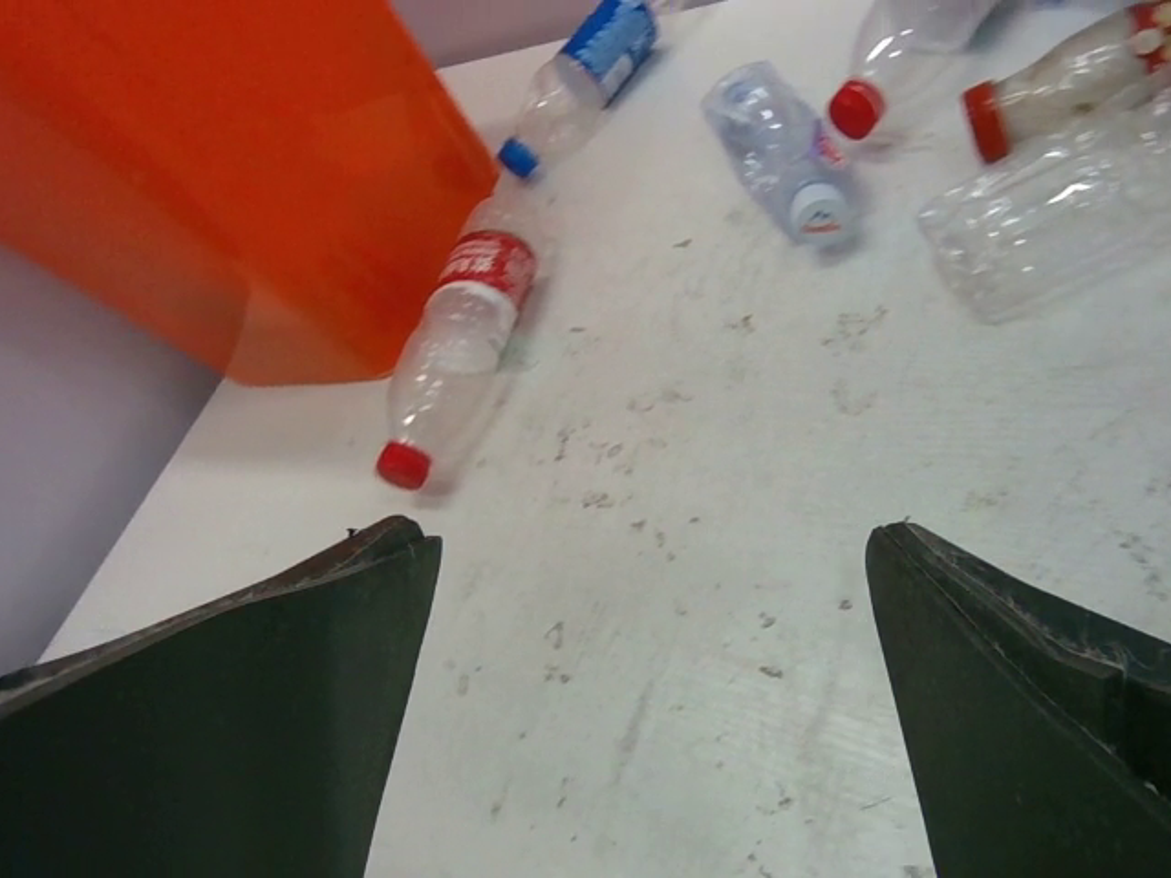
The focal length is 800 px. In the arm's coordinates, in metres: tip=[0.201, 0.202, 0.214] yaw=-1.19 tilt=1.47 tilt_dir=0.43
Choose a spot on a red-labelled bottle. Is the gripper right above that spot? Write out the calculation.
Red-labelled bottle: at (451, 339)
Spot straight below the gripper: (897, 761)
Error right in the image ~ -0.235 m
Error up in the image ~ 0.274 m
Image right, in the arm's axes = (cos(yaw), sin(yaw)) = (cos(-1.19), sin(-1.19)) = (0.372, -0.928)
Image up, in the arm's axes = (-sin(yaw), cos(yaw)) = (0.928, 0.372)
Move = error right * image right + error up * image up = -0.235 * (0.372, -0.928) + 0.274 * (0.928, 0.372) = (0.167, 0.320) m
New position = tip + move = (0.201, 0.202) + (0.167, 0.320) = (0.368, 0.522) m
Distance to move = sqrt(0.167**2 + 0.320**2) = 0.361 m
Lined up (within 0.02 m)? 0.361 >= 0.02, so no
